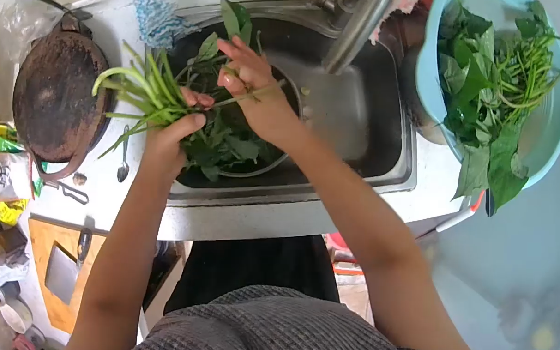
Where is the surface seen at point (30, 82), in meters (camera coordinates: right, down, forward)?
(-0.507, -0.182, 0.390)

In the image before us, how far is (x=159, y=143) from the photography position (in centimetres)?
30.7

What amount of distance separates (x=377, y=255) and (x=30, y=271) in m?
0.88

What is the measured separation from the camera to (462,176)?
0.29 metres

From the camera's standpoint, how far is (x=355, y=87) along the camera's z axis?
703mm

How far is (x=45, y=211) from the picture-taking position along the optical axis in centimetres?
54.1

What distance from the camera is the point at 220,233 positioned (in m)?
0.58

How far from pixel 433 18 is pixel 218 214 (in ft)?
1.68

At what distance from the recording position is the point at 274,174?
1.866 feet

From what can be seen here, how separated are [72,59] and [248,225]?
492 mm

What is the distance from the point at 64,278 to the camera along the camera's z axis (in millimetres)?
540

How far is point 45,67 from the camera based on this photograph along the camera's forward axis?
1.277 ft

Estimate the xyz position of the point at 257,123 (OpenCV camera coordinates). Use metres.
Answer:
(-0.026, -0.060, 0.331)

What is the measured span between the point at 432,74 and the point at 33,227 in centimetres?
88.7

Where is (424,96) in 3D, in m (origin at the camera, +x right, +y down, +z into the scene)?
(0.170, -0.084, 0.289)

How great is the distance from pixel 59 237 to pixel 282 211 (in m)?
0.55

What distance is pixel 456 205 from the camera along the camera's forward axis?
0.60 metres
